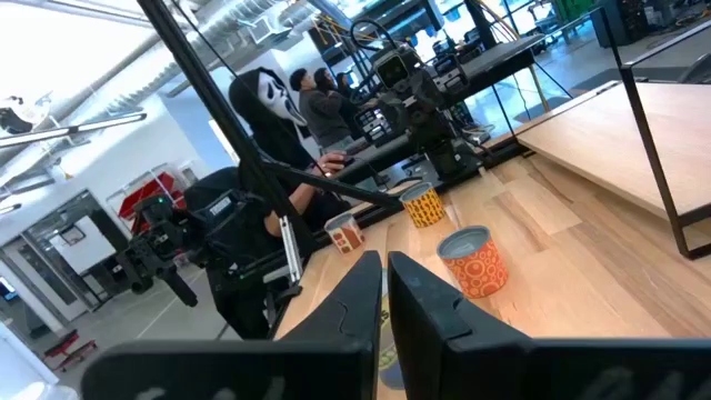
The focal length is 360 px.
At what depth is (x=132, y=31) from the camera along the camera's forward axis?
399.7cm

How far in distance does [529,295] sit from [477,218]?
0.214 metres

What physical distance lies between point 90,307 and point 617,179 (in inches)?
207.42

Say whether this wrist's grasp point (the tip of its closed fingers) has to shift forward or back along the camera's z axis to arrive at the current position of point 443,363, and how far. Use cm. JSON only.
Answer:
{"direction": "back", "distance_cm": 5.1}

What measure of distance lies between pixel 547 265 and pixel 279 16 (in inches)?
182.81

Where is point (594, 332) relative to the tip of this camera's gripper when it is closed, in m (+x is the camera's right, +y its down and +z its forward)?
(0.190, 0.089, 0.185)

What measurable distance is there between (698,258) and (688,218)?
0.122ft

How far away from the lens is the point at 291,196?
0.871 metres

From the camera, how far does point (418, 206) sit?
2.080 feet

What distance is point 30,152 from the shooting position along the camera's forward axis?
412.8 cm

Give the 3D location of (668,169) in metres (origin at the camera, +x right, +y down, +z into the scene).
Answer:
(0.317, -0.033, 0.357)

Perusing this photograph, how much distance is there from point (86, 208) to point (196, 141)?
1480 mm

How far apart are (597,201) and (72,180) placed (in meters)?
5.271

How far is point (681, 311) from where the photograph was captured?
274mm

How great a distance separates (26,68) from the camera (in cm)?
349.1

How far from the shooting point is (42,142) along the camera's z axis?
13.639ft

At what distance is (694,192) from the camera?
0.310 metres

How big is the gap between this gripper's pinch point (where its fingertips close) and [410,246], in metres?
0.508

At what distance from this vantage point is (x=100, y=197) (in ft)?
14.188

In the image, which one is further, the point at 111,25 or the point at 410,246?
the point at 111,25

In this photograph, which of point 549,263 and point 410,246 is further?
point 410,246

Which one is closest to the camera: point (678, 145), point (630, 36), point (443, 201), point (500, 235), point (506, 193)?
point (678, 145)

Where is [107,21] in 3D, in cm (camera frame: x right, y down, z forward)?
(-255.8, -188.3, 370.5)

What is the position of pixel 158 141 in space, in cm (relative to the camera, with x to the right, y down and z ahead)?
(-244.6, -76.3, 449.7)

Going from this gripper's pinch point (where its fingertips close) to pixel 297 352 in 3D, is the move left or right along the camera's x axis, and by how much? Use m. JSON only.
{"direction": "left", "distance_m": 0.016}

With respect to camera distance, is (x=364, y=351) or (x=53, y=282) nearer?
(x=364, y=351)

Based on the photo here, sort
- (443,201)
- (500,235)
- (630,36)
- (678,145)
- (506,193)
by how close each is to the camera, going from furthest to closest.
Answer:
(630,36)
(443,201)
(506,193)
(500,235)
(678,145)
